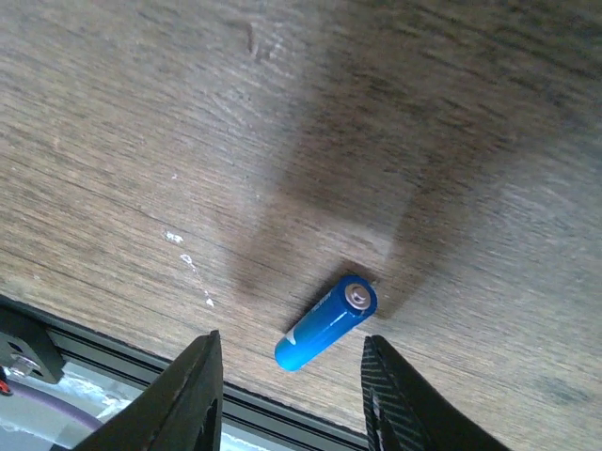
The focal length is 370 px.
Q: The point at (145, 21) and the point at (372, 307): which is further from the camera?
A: The point at (372, 307).
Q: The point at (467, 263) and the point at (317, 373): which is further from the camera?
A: The point at (317, 373).
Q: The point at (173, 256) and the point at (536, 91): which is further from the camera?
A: The point at (173, 256).
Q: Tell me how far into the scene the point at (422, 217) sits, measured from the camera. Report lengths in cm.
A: About 6.9 cm.
